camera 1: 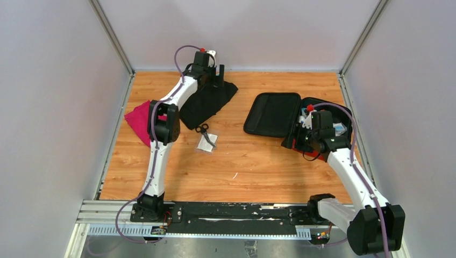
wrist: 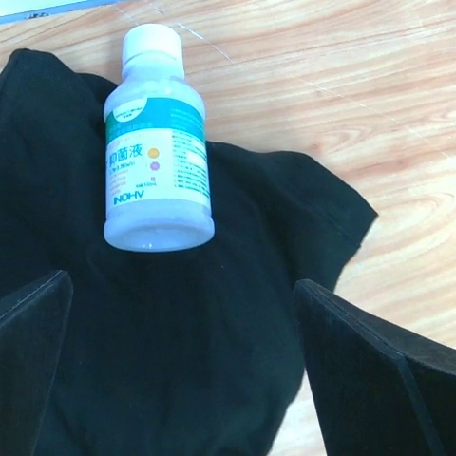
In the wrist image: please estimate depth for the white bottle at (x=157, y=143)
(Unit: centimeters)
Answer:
15.8 centimeters
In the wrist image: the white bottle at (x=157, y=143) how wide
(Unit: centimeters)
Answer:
4.1 centimeters
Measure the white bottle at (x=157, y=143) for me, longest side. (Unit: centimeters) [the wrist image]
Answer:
10.1 centimeters
